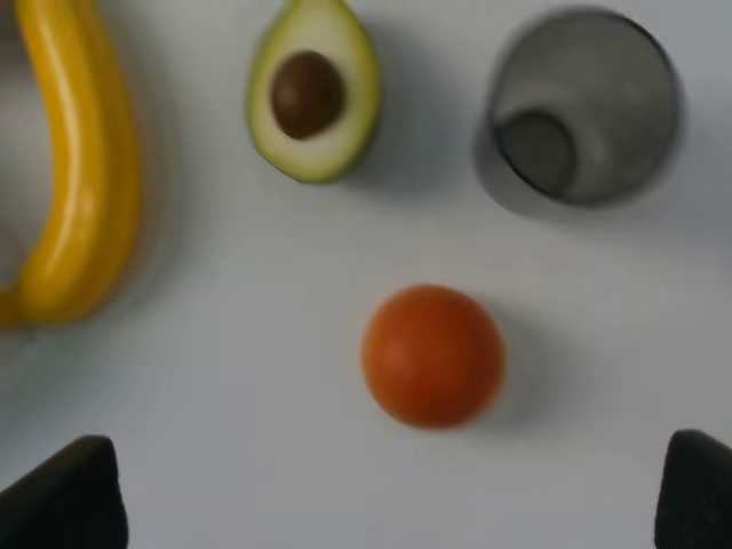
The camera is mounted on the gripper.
Operator: Range to pixel column 588, row 522 in centimeters? Just the number.
Robot: 36.5
Operator: Pixel column 71, row 363 closer than 80 cm to the lens?
Robot: yes
Operator: depth of pixel column 276, row 96
Report lengths in centimeters. Just the number.
Robot: 32.2
Operator: Of the two, pixel column 72, row 180 and pixel column 7, row 96, which one is farther back?
Robot: pixel column 7, row 96
Operator: Between pixel column 588, row 522 and pixel column 276, row 96, how far is it in centimeters? Just the number.
Robot: 26.6
Operator: Pixel column 102, row 389: more than 64 cm from the lens or not?
Robot: no
Operator: What is the direct line distance between pixel column 71, row 363 and pixel column 7, row 96 in centimeters? Just the number.
Robot: 14.3
Operator: I need to know: is pixel column 365, row 380 over 20 cm from the camera?
Robot: yes
